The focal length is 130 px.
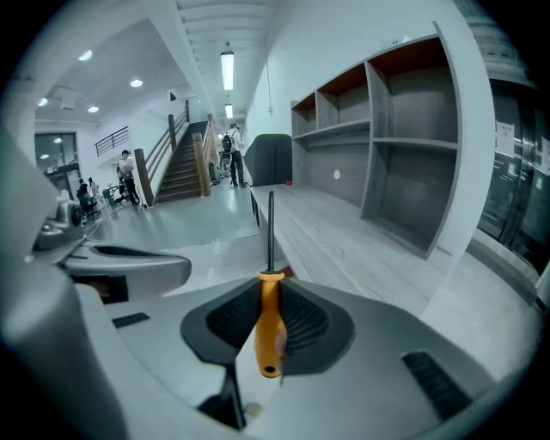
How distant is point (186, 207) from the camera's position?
6.544ft

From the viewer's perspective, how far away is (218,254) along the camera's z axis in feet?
3.629

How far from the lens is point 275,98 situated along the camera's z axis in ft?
3.979

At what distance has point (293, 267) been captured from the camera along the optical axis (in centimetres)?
24.9

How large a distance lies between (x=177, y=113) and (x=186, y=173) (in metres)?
2.693

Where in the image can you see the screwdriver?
(269, 326)

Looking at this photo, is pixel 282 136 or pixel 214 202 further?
pixel 214 202

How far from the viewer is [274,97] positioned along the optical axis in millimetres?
1229

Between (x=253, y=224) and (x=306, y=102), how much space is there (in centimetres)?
111.3

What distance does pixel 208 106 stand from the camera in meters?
2.792

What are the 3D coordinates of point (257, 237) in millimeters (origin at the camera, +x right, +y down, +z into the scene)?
(-148, 180, 1135)

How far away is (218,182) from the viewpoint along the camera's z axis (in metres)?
3.665

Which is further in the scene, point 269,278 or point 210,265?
point 210,265

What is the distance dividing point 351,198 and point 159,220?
7.714 feet

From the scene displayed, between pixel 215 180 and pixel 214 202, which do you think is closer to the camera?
pixel 214 202

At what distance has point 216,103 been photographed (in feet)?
9.205

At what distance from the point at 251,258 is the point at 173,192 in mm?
2665

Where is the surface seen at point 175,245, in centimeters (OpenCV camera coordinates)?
(-92.4, 26.4, 103.7)
